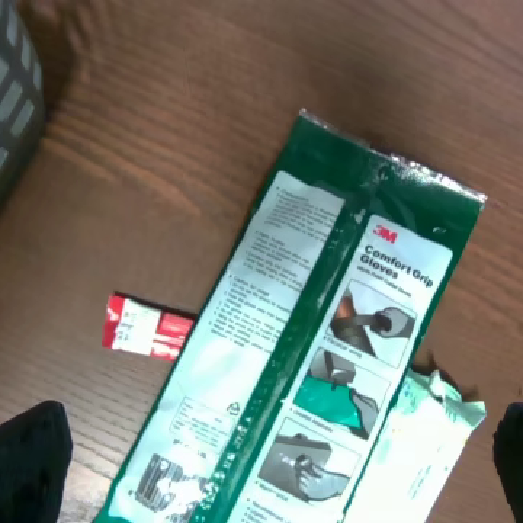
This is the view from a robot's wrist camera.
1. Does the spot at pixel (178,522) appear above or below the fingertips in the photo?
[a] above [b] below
[b]
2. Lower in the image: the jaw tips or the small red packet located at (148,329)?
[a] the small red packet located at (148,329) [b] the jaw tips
[b]
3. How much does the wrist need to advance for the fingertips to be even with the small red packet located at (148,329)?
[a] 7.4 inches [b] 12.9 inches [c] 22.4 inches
[a]
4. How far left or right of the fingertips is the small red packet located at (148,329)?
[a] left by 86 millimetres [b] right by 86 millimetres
[a]
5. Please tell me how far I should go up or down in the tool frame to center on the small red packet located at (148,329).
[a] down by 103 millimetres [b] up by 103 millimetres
[a]
